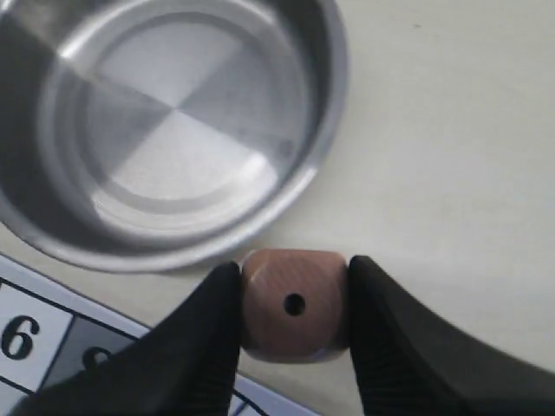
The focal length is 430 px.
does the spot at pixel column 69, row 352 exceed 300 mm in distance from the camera No.
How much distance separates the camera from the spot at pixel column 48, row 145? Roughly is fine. About 233 mm.
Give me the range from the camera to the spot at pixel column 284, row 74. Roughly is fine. About 233 mm.
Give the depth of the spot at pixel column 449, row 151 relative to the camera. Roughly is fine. About 228 mm.
